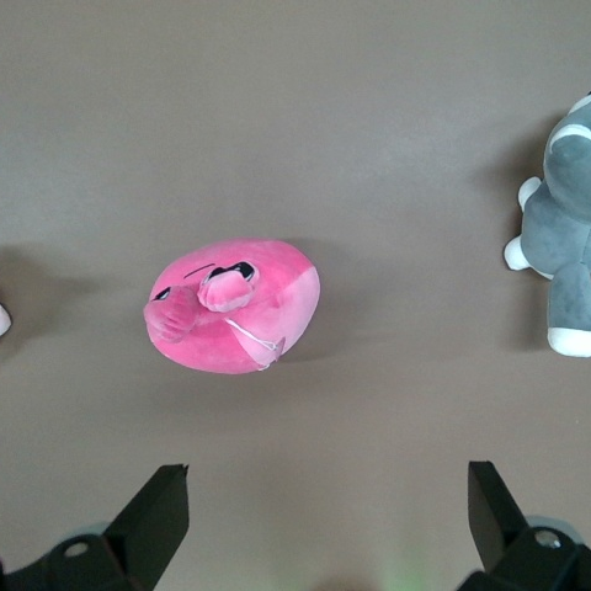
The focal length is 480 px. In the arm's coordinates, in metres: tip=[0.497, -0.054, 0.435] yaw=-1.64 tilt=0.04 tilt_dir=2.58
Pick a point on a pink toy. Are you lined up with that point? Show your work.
Pink toy: pixel (229, 307)
Spot straight below the gripper: (354, 291)
Error right in the image ≈ -0.104 m
Error up in the image ≈ 0.015 m, after correcting for the viewing angle (in raw pixels, the point is below the landing spot)
Image right, in the arm's axes = (cos(yaw), sin(yaw)) = (cos(-1.64), sin(-1.64)) = (-0.069, -0.998)
Image up, in the arm's axes = (-sin(yaw), cos(yaw)) = (0.998, -0.069)
Move = error right × image right + error up × image up = -0.104 × (-0.069, -0.998) + 0.015 × (0.998, -0.069) = (0.022, 0.103) m
New position = tip + move = (0.497, -0.054) + (0.022, 0.103) = (0.519, 0.049) m
Distance to move = √(0.022² + 0.103²) = 0.105 m
Lined up (within 0.02 m)? 0.105 ≥ 0.02, so no
